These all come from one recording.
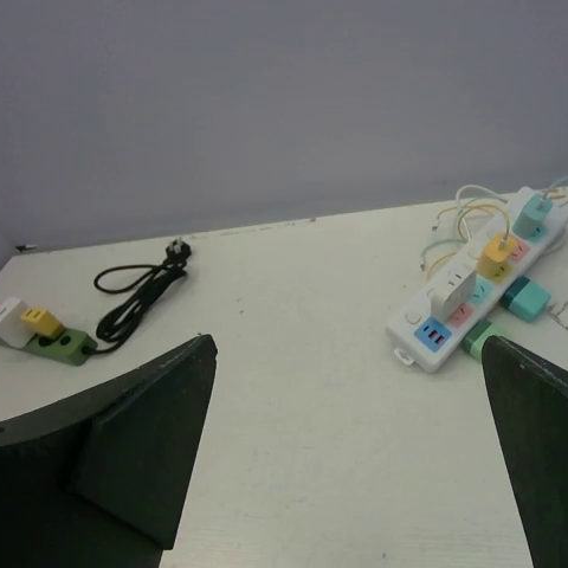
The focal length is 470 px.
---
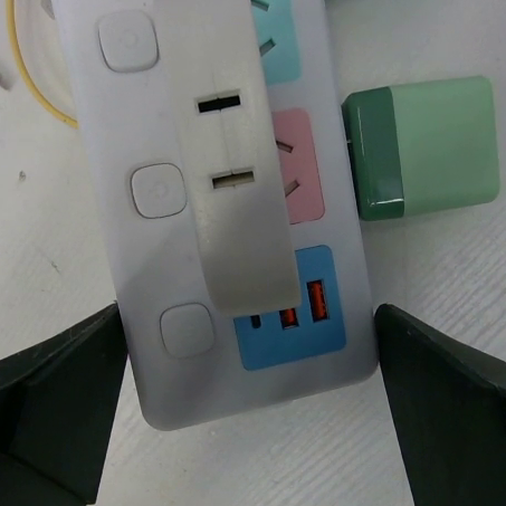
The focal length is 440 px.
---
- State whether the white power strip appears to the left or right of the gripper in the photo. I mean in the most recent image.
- Left.
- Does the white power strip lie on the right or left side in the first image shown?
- Right.
